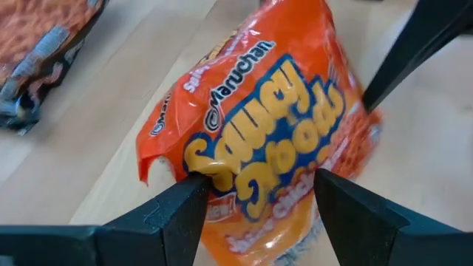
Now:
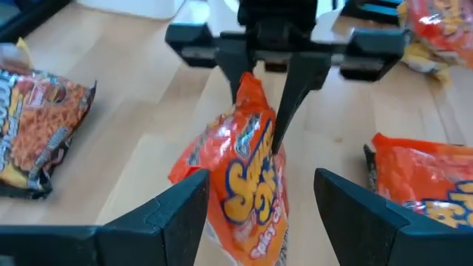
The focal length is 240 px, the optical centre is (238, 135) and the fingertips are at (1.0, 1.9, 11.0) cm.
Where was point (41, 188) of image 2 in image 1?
[21, 114]
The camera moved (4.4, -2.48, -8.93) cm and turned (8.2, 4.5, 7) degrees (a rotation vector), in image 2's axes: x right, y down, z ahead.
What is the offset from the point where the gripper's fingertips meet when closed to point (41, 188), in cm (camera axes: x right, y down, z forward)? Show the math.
Same point in image 1: (21, 114)
Lens distortion: small
Corrected for the turn = (21, 114) rotated by (-8.2, -4.5, -7) degrees = (-16, 178)
Parallax in x = -16 − 41 = -57 px
Pixels from centre = -16 − 238 = -254 px
Depth = (focal length × move right − pixels from centre × move ahead) ÷ parallax = (240 × 4.4 − (-254) × (-8.93)) ÷ (-57) = (1056 − 2268.22) ÷ (-57) = -1212.22 ÷ (-57) = 21.3 cm
Right of the camera ≈ -17.8 cm
Down from the camera ≈ 4.7 cm
Offset = (right, down, depth) − fingertips = (-17.8, 4.7, 21.3) − (1.0, 1.9, 11.0) = (-18.8, 2.8, 10.3) cm
Would the fingertips close on that exact spot? no
